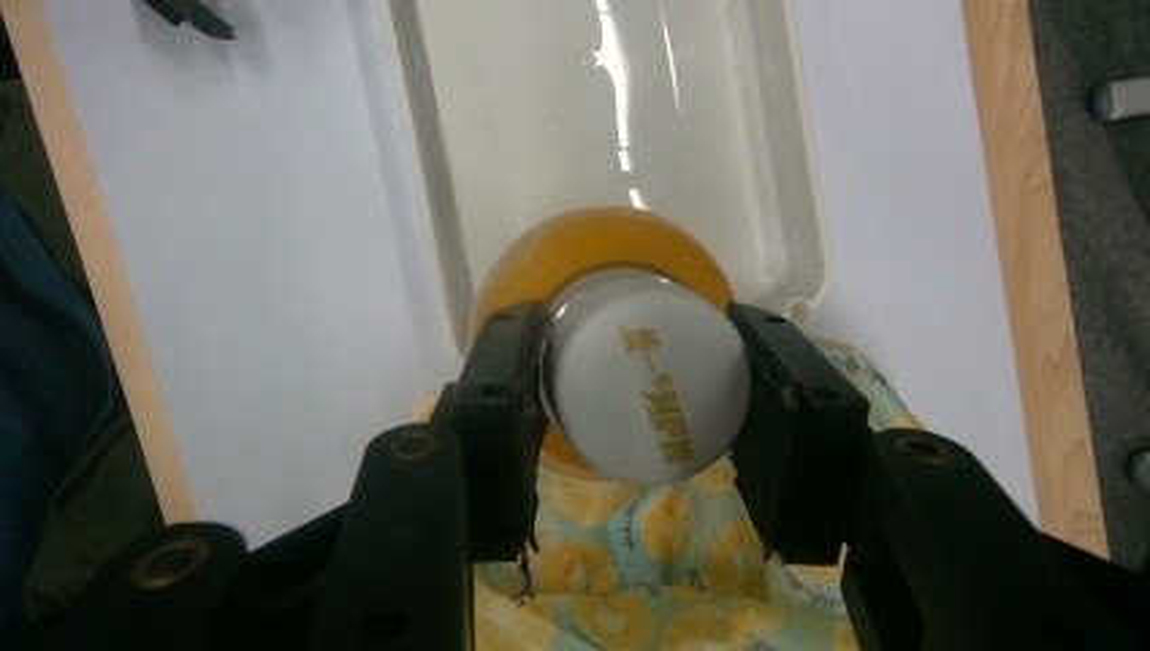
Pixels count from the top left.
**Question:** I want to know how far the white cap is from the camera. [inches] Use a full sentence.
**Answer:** In this image, the depth of the white cap is roughly 3.5 in.

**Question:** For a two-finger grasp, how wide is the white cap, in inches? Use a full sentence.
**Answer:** The white cap is roughly 1.3 in across.

